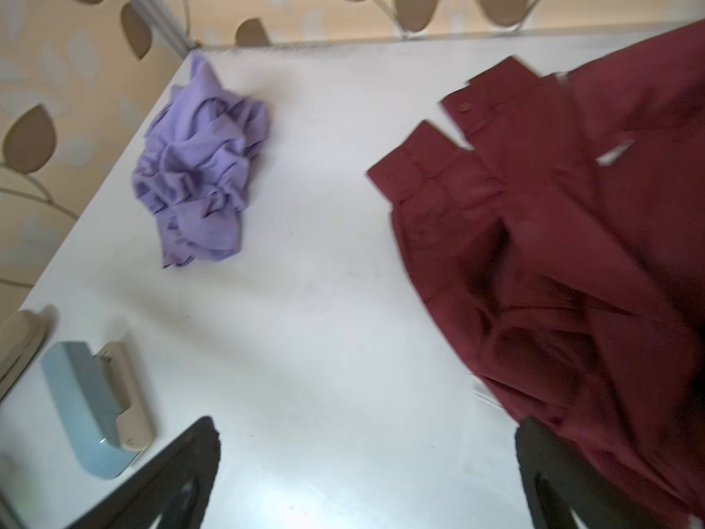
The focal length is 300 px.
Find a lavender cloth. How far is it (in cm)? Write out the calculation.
Position in the image: (206, 135)
Opposite edges: (144, 150), (247, 176)
Size in the image = sqrt((247 - 144)^2 + (176 - 150)^2) = 106 px
True size ≈ 13.5 cm
Distance = focal length * true size / size in the image = 300 * 13.5 / 106 = 38.2 cm
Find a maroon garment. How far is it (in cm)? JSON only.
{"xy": [573, 264], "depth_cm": 19.9}
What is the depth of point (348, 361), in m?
0.293
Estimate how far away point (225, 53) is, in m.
0.597
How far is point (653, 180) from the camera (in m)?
0.200
